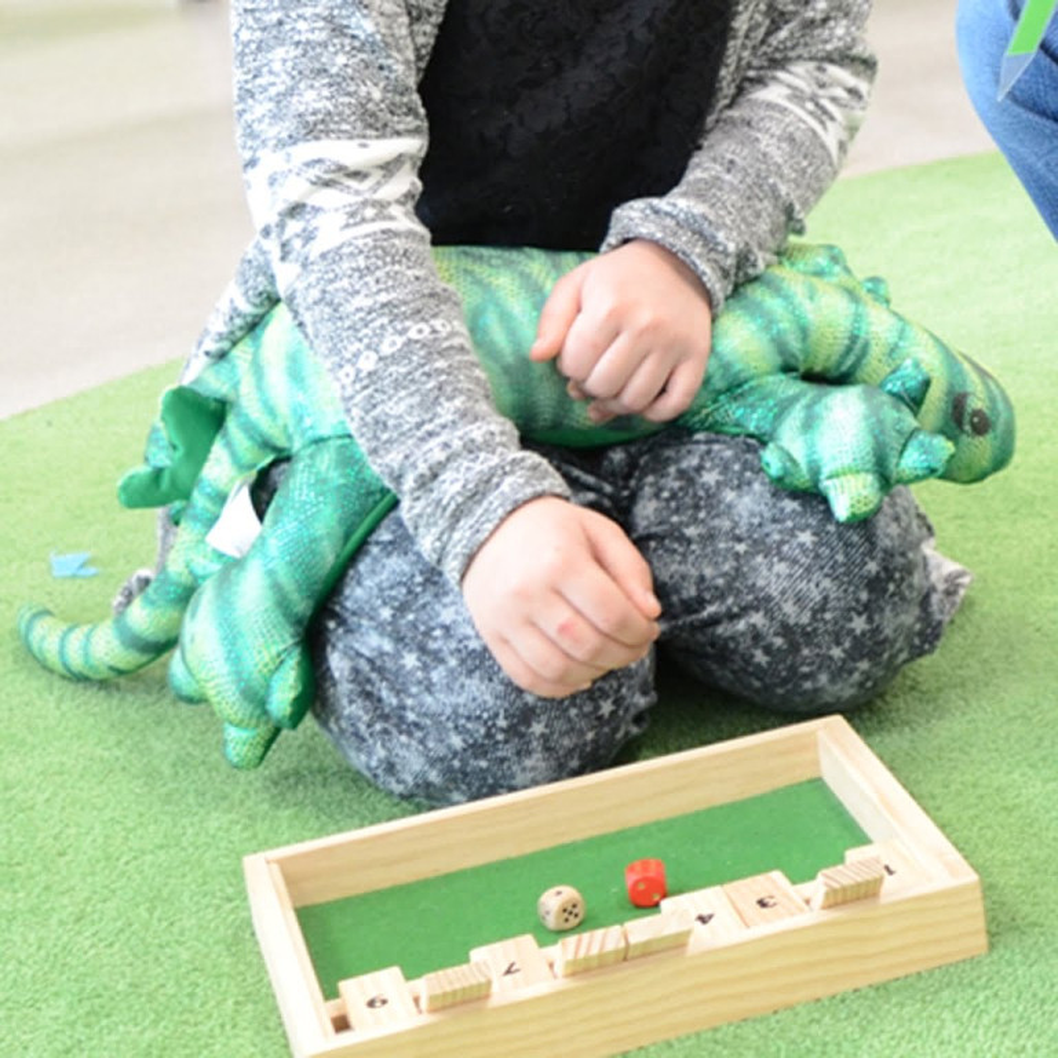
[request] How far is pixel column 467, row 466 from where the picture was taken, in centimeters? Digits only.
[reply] 129.5
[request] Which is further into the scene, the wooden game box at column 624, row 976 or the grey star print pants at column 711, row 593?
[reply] grey star print pants
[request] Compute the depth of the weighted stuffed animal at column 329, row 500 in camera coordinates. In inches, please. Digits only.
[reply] 55.9
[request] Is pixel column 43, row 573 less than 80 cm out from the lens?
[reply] no
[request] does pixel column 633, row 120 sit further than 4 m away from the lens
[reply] no
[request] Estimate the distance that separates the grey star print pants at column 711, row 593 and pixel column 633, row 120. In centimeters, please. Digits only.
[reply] 27.5
